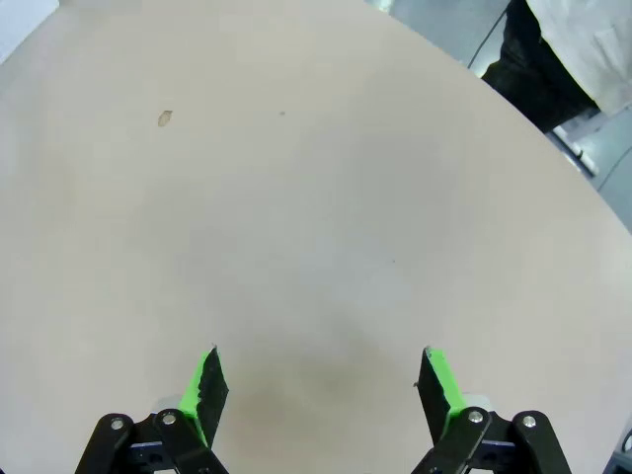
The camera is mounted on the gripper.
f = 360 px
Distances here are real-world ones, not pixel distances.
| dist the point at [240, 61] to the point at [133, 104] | 10.1 cm. |
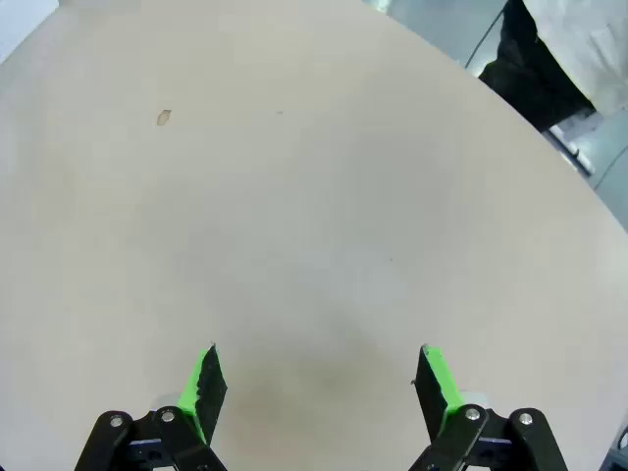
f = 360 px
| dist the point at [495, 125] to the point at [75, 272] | 39.9 cm. |
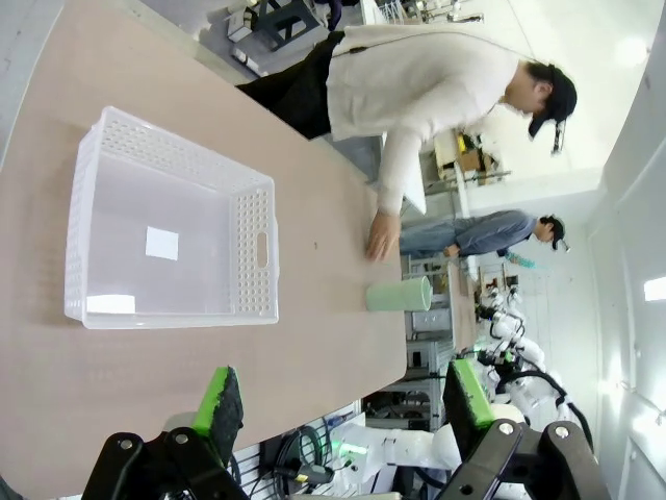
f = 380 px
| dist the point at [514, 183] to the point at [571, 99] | 365.1 cm. |
